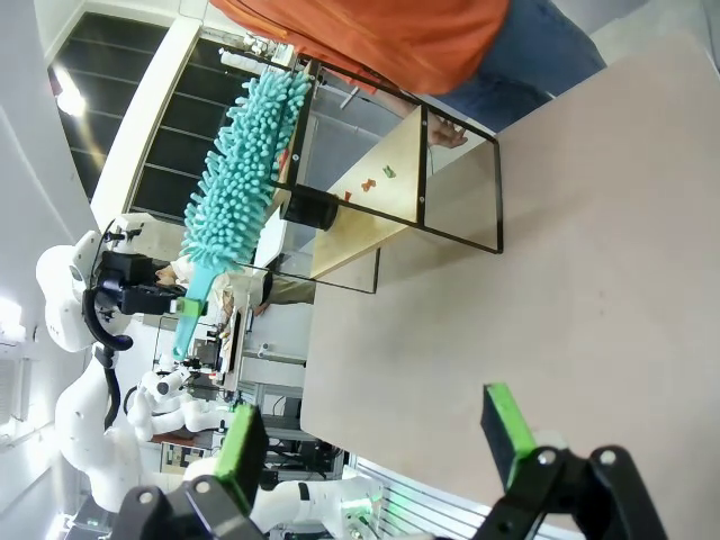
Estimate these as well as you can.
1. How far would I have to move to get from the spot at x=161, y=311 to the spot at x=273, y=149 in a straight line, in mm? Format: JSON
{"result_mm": 261}
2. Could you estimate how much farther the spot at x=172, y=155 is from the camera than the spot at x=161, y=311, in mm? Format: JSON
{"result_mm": 4759}
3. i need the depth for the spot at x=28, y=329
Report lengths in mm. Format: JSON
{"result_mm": 2539}
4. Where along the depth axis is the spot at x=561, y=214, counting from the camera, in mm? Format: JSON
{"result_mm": 494}
